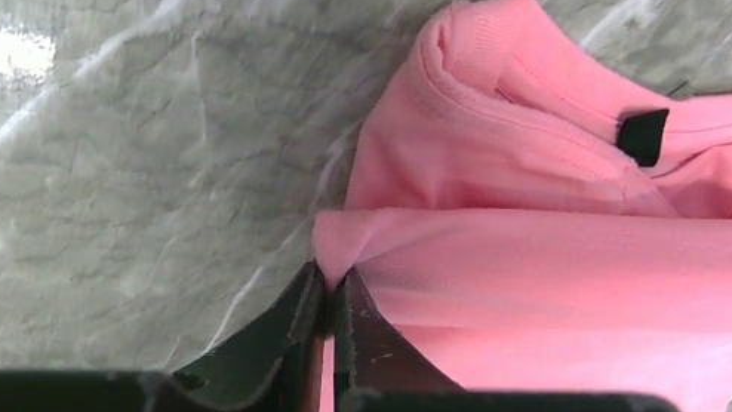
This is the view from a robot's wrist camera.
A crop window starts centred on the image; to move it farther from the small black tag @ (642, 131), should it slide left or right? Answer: Left
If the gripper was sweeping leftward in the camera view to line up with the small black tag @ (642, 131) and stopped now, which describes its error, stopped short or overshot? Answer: Overshot
